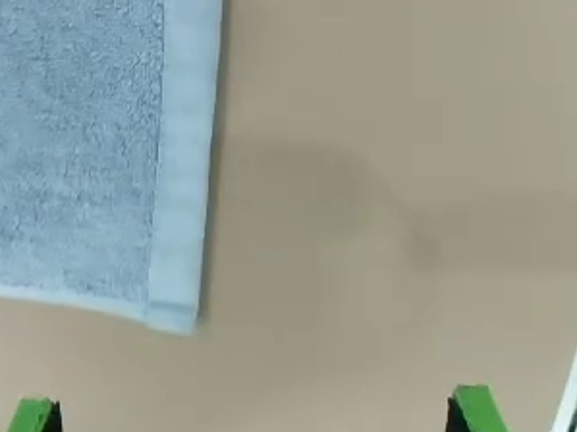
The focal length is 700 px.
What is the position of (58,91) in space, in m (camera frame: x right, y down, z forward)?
(-0.078, -0.043, 0.228)

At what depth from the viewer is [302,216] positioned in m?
0.239

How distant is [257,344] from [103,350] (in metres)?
0.061

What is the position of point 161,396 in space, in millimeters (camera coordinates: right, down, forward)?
(-50, 72, 269)

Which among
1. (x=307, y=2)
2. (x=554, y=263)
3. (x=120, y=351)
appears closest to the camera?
(x=307, y=2)

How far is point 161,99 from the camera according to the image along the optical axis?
0.746 feet

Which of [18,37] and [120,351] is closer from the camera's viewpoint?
[18,37]

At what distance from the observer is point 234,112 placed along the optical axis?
0.228 m

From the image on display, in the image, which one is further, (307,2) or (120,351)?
(120,351)

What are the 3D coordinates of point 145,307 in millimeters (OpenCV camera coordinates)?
(-53, 34, 255)

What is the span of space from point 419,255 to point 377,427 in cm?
7.5

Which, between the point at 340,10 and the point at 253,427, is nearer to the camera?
the point at 340,10

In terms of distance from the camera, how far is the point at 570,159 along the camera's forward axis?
0.742 feet

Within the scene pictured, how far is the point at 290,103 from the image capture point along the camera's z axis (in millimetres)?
226

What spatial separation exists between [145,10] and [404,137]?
0.309 feet

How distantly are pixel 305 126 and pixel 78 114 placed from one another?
7.8 cm

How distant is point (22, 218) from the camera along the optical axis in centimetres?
24.6

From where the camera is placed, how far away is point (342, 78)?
0.222 meters

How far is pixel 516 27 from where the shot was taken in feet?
0.697

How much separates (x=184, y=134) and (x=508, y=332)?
13.8cm

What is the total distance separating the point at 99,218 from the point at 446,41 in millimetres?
134

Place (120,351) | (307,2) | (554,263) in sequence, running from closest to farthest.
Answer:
1. (307,2)
2. (554,263)
3. (120,351)

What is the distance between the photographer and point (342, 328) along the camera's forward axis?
253mm
